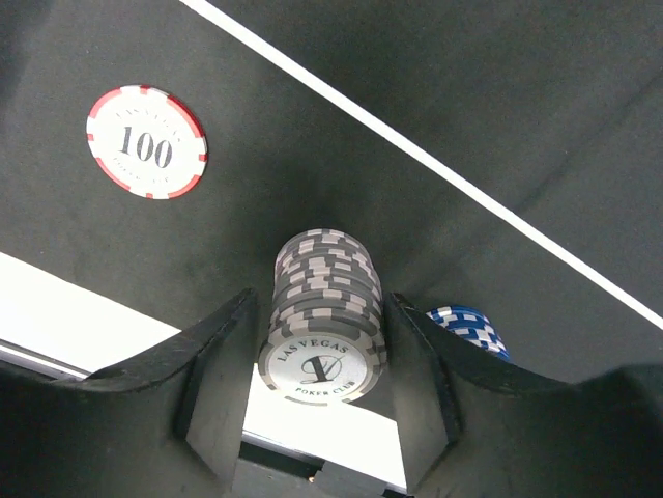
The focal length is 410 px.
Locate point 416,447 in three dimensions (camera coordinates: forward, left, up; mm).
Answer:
(92, -20, -45)

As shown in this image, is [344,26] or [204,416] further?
[344,26]

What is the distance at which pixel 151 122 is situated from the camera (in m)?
0.135

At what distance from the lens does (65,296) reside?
18.4 centimetres

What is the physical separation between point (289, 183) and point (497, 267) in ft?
0.304

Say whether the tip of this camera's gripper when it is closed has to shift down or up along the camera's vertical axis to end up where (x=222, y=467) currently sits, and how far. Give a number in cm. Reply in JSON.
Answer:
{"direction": "down", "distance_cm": 3.3}

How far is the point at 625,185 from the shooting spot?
14.7cm

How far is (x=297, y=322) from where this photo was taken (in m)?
0.121

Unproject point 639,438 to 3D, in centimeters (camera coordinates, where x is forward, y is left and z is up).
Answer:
(3.3, -2.5, -1.5)

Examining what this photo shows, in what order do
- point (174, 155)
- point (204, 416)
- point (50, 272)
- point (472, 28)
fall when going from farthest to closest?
point (50, 272) > point (174, 155) > point (472, 28) > point (204, 416)

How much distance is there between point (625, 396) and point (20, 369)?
271 mm

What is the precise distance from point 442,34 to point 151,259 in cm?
13.8

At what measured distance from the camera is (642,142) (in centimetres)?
13.8

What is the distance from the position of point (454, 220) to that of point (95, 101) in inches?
5.24

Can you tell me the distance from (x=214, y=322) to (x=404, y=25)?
101 mm

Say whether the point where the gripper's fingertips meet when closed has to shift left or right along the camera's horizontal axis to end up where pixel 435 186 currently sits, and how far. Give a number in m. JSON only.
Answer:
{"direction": "right", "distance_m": 0.042}

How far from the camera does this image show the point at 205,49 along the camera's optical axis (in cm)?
12.4

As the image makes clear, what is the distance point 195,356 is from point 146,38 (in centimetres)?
9.8

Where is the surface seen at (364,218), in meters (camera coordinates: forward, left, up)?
(0.157, -0.013, 0.011)

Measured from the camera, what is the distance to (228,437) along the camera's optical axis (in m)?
0.101

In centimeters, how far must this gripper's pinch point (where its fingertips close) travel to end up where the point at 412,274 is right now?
4.5

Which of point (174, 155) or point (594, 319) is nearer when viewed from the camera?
point (174, 155)

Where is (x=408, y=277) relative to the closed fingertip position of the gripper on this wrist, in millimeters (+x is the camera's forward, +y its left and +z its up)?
(24, -37, 6)

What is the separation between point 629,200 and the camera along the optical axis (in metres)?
0.151

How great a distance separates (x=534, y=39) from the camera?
0.397 ft

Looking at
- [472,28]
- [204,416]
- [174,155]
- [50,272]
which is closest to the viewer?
[204,416]

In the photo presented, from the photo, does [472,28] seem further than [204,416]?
Yes
